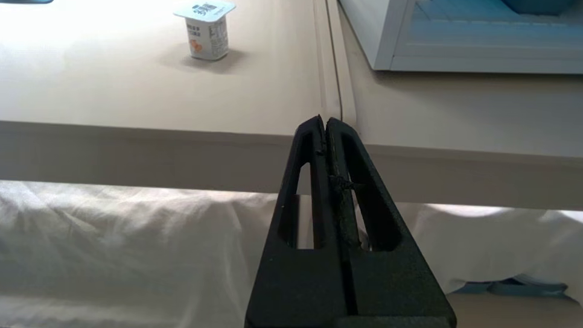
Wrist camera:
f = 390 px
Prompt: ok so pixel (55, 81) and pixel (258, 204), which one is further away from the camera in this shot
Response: pixel (258, 204)

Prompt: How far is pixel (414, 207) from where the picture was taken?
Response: approx. 718 millimeters

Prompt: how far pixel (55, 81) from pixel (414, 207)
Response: approx. 590 millimeters

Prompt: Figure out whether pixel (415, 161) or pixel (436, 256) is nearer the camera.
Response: pixel (415, 161)

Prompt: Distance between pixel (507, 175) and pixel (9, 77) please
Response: approx. 595 millimeters

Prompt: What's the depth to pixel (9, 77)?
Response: approx. 464 millimeters

